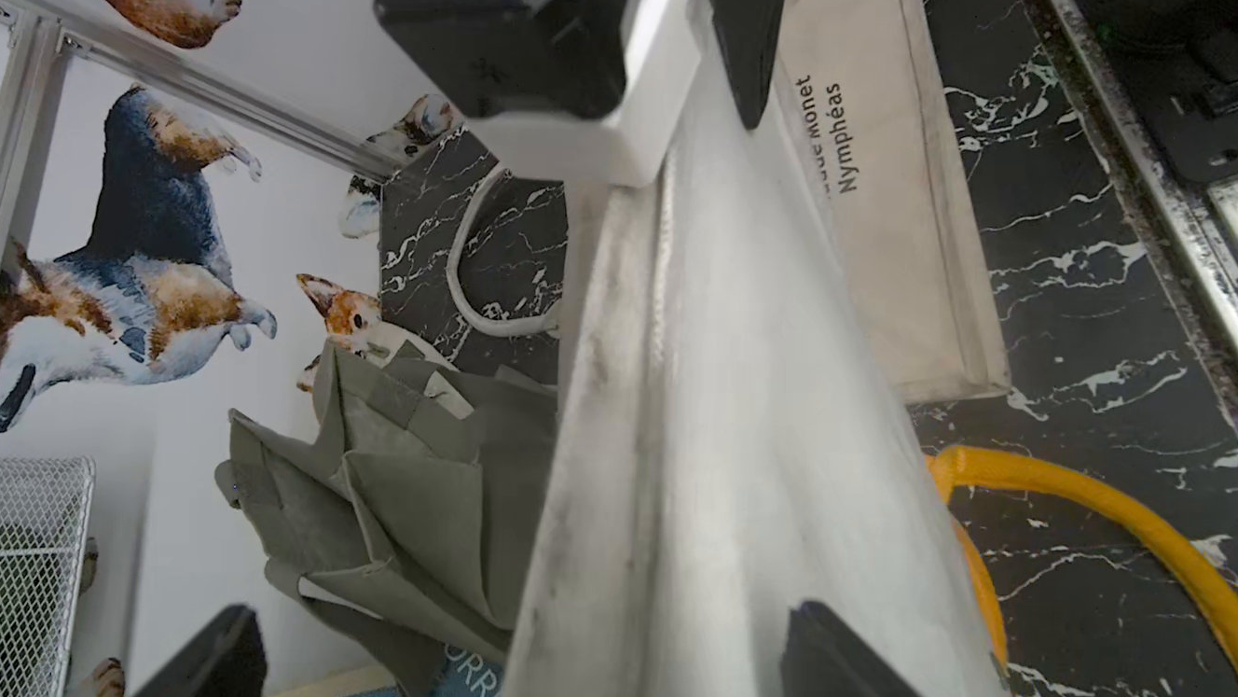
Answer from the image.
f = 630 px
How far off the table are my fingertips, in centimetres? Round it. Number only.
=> 38
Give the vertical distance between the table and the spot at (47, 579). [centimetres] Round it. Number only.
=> 33
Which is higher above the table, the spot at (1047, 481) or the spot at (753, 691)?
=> spot at (753, 691)
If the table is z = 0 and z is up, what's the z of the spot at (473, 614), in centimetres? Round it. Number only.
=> 19
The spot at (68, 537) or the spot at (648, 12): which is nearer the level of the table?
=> spot at (68, 537)
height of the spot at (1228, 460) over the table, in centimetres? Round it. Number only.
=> 0
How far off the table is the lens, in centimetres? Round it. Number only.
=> 46
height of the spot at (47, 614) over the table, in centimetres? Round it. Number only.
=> 32
